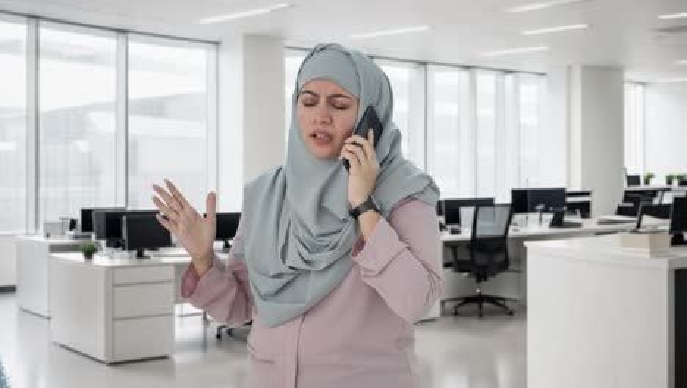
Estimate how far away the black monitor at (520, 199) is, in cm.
934.4
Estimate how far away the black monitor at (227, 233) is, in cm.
737.5
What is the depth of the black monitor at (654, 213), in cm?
692.2
